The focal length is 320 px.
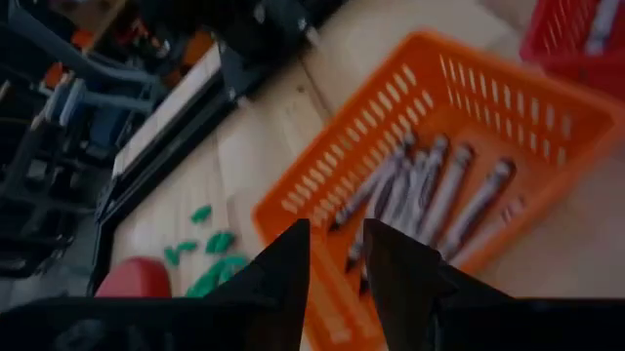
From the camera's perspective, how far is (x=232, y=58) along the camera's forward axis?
0.373 m

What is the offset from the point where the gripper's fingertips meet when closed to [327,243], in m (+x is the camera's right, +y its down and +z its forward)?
(-0.001, 0.026, 0.111)

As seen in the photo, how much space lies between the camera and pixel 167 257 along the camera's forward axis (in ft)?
1.161

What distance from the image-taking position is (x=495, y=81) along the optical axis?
0.147m

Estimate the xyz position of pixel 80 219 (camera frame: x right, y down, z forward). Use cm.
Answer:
(-227.9, 40.1, 304.8)

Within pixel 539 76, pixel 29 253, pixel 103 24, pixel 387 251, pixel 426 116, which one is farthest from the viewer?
pixel 29 253

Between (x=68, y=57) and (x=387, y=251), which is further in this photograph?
(x=68, y=57)

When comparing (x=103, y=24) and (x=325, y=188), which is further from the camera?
(x=103, y=24)

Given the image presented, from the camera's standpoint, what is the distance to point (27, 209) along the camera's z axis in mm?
2829

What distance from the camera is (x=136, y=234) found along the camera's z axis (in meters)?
0.431

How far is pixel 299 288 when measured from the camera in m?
0.070

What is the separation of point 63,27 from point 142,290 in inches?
87.85

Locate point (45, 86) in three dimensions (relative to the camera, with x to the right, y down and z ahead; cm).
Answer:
(-183.4, -63.1, 213.1)

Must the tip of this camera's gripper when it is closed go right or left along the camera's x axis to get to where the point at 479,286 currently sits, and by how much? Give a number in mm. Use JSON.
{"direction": "right", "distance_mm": 22}

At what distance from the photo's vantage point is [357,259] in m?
0.203

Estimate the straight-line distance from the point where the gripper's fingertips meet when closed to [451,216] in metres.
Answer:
0.097

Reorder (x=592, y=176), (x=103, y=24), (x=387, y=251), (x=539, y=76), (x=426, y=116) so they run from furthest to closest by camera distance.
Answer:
(x=103, y=24)
(x=426, y=116)
(x=592, y=176)
(x=539, y=76)
(x=387, y=251)

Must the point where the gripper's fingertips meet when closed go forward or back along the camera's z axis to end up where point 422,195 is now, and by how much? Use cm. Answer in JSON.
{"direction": "forward", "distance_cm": 7.7}

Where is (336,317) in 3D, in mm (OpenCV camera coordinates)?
(12, 73, 167)

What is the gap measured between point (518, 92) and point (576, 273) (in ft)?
0.278

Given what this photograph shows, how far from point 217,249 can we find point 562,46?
11.24 inches

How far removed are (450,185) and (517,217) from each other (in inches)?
2.75

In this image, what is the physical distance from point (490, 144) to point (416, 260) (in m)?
0.137

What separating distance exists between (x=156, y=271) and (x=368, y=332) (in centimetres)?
25.8

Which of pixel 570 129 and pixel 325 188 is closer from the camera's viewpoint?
pixel 570 129

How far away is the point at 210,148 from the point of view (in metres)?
0.387

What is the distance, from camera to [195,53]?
186.5cm
